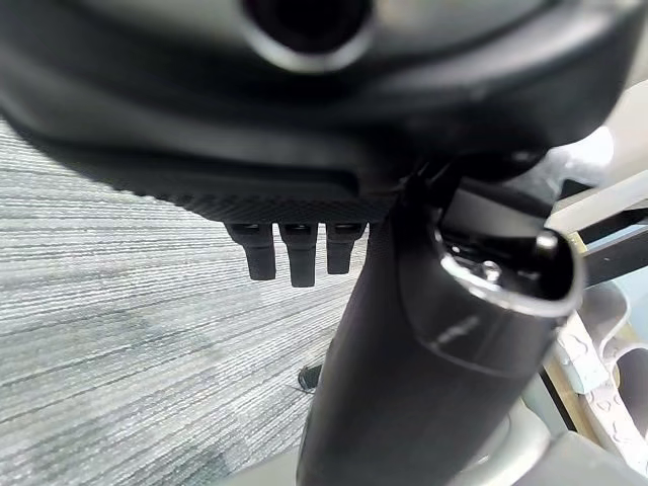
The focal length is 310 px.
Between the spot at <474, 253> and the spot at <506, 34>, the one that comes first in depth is the spot at <506, 34>.
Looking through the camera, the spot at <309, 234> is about 124 mm away.
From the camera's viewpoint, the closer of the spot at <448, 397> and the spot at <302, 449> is the spot at <448, 397>.
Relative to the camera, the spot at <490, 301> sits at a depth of 53 mm.
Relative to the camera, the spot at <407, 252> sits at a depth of 60 mm.
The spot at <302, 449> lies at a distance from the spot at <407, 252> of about 90 mm.
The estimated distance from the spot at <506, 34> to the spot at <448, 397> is 61 mm.
